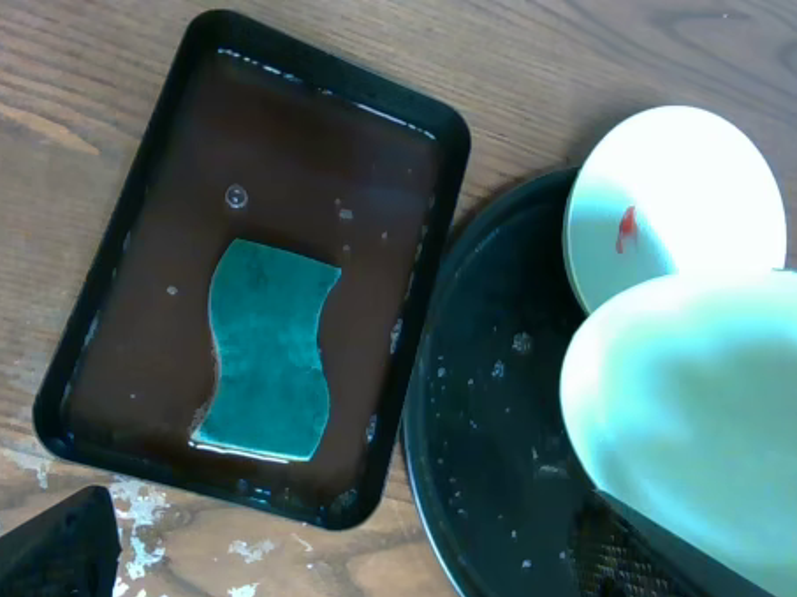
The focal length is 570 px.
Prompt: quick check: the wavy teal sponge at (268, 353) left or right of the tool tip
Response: Left.

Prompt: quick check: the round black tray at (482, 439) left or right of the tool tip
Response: Right.

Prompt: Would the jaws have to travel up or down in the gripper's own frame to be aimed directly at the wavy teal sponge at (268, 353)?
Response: Down.

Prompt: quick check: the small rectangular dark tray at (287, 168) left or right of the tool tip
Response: Left.

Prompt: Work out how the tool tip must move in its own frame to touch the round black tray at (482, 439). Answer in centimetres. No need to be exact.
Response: 9 centimetres to the right, 16 centimetres down, 23 centimetres forward.

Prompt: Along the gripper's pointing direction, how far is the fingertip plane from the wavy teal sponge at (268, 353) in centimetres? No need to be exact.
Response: 22 centimetres.

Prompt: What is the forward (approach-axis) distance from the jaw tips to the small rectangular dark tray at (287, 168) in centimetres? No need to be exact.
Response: 30 centimetres.

